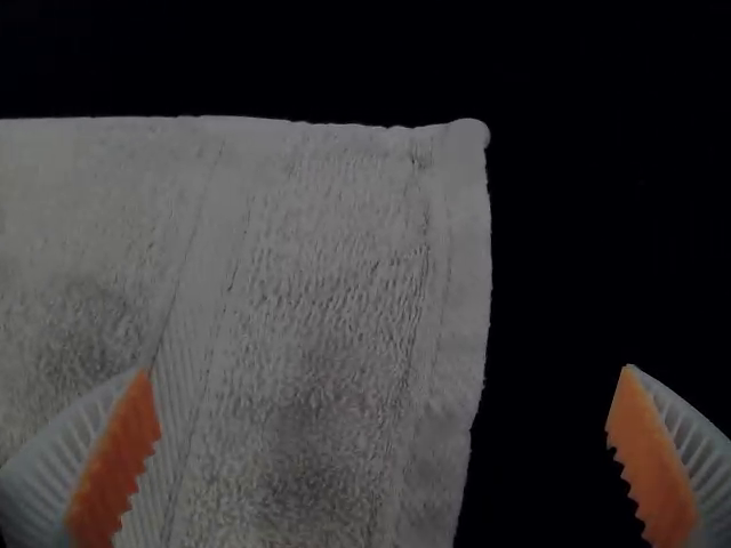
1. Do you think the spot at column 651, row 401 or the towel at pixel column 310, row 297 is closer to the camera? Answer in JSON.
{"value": "spot at column 651, row 401"}
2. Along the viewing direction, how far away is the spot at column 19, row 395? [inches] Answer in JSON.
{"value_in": 6.2}
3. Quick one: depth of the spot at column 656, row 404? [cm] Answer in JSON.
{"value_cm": 11.2}
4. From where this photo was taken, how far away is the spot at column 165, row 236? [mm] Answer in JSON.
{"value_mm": 175}
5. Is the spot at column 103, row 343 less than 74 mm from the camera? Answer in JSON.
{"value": false}
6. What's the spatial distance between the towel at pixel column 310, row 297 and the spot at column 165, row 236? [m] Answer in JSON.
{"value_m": 0.049}
